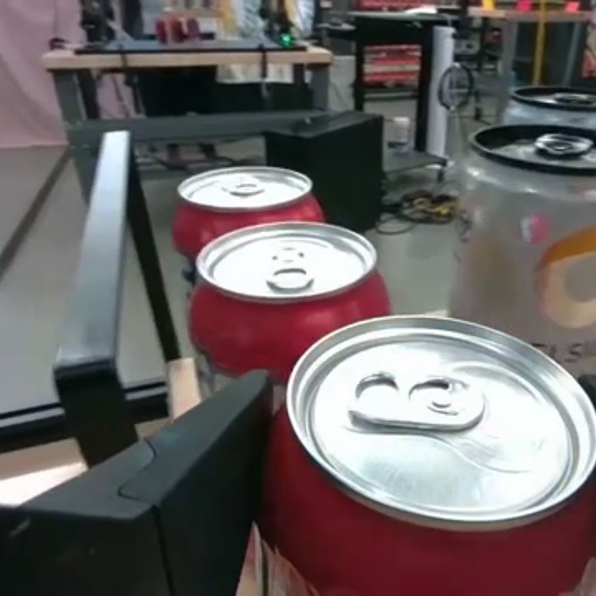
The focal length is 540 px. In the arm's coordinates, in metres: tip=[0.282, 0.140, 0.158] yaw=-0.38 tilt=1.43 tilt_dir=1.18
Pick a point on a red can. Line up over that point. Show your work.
Red can: pixel (431, 447)
Where the gripper would land: (426, 396)
Offset right in the image ≈ -0.002 m
Offset up in the image ≈ -0.024 m
Image right, in the arm's axes = (cos(yaw), sin(yaw)) = (cos(-0.38), sin(-0.38)) = (0.929, -0.371)
Image up, in the arm's axes = (-sin(yaw), cos(yaw)) = (0.371, 0.929)
Move = offset right × image right + offset up × image up = -0.002 × (0.929, -0.371) + (-0.024) × (0.371, 0.929) = (-0.011, -0.022) m
New position = tip + move = (0.282, 0.140) + (-0.011, -0.022) = (0.271, 0.118) m
Length of the move = √((-0.011)² + (-0.022)²) = 0.025 m
Lined up to begin with (within 0.02 m)? 0.025 ≥ 0.02, so no
